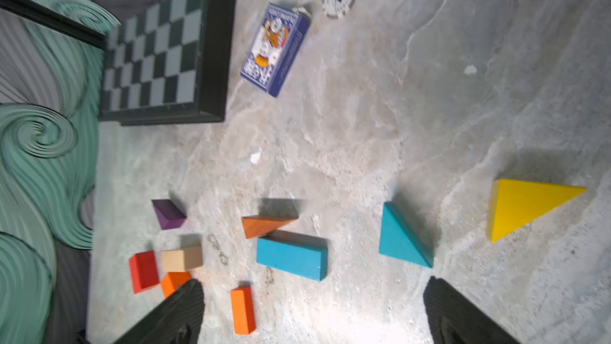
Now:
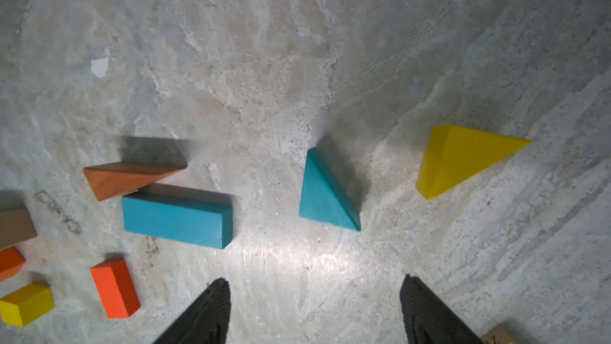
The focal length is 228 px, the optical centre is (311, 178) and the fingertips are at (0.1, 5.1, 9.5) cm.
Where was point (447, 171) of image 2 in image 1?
[505, 216]
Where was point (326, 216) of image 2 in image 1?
[401, 253]
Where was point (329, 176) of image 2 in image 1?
[401, 221]
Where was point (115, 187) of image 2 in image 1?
[257, 229]
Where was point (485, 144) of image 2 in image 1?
[538, 192]
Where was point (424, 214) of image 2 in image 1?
[500, 261]
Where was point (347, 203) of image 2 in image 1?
[419, 245]
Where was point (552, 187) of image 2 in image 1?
out of view
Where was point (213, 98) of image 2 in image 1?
[318, 171]
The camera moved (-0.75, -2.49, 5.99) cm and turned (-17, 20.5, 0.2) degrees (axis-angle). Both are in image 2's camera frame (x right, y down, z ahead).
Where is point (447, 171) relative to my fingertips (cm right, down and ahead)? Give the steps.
In image 1: (505, 216)
Lens distortion: small
Corrected for the turn = (505, 216) rotated by (17, -20.5, -0.2) degrees = (393, 146)
Parallax in x = 393 − 447 = -54 px
Pixels from centre = 393 − 311 = 82 px
Depth = (focal length × move right − pixels from centre × move ahead) ÷ parallax = (228 × (-0.75) − 82 × 5.99) ÷ (-54) = (-171 − 491.18) ÷ (-54) = -662.18 ÷ (-54) = 12.3 cm
Right of the camera = (x − centre x) × depth ÷ focal length = (447 − 311) × 12.3 ÷ 228 = 7.3 cm
Down from the camera = (y − centre y) × depth ÷ focal length = (171 − 178) × 12.3 ÷ 228 = -0.4 cm
From the fingertips = (right, down, depth) − fingertips = (7.3, -0.4, 12.3) − (0.1, 5.1, 9.5) = (7.2, -5.5, 2.8) cm
Between the fingers? no
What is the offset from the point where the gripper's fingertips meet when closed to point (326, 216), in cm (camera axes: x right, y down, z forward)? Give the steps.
In image 1: (401, 253)
Lens distortion: small
Corrected for the turn = (401, 253) rotated by (17, -20.5, -0.2) degrees = (313, 179)
Parallax in y = 179 − 216 = -37 px
Pixels from centre = 179 − 178 = 1 px
Depth = (focal length × move down − pixels from centre × move ahead) ÷ parallax = (228 × (-2.49) − 1 × 5.99) ÷ (-37) = (-567.72 − 5.99) ÷ (-37) = -573.71 ÷ (-37) = 15.5 cm
Right of the camera ≈ 1.0 cm
Down from the camera ≈ 2.4 cm
From the fingertips = (right, down, depth) − fingertips = (1.0, 2.4, 15.5) − (0.1, 5.1, 9.5) = (0.9, -2.7, 6.0) cm
Between the fingers? no
